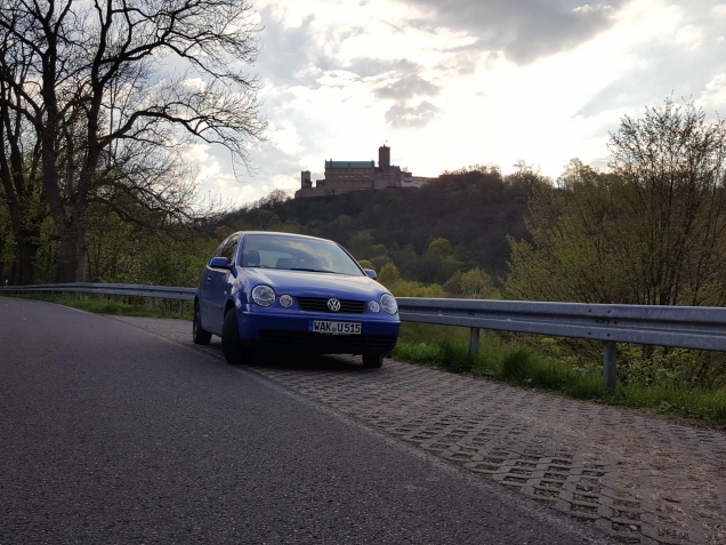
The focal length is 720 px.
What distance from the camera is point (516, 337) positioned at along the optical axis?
44.1ft

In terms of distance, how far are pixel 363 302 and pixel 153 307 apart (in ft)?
46.8

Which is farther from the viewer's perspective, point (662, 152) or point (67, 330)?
point (662, 152)

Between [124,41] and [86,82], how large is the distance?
6.55 ft

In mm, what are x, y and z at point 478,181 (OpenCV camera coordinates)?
(11613, -9146, 72656)

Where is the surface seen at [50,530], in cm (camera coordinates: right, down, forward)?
(-115, 95, 266)

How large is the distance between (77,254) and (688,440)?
27.1 m

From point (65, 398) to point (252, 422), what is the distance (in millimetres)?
1602

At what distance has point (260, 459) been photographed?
3808mm

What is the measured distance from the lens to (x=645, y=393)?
6.38 metres

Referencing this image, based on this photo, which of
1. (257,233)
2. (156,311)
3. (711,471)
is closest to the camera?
(711,471)

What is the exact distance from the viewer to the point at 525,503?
3238 millimetres

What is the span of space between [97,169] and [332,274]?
19269 millimetres

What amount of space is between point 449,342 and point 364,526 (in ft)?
21.1

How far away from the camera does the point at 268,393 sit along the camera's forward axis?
6.08 metres

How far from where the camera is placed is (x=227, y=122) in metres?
24.3

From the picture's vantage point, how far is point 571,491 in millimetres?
3455

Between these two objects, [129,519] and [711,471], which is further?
[711,471]

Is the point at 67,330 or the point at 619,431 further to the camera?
the point at 67,330

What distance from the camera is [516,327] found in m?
8.02

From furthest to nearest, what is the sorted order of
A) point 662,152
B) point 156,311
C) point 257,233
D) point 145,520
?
point 156,311 → point 662,152 → point 257,233 → point 145,520

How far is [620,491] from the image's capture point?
11.4 ft

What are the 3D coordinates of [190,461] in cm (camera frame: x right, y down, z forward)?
(-89, 97, 374)
